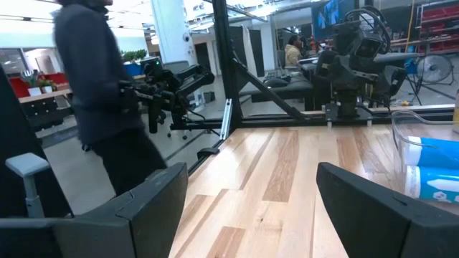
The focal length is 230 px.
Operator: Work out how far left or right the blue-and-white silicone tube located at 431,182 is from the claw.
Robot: 27.3 cm right.
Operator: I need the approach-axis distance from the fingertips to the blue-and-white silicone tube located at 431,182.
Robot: 18.2 cm.
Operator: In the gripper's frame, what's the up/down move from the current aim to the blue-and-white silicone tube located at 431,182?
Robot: 12.7 cm down.
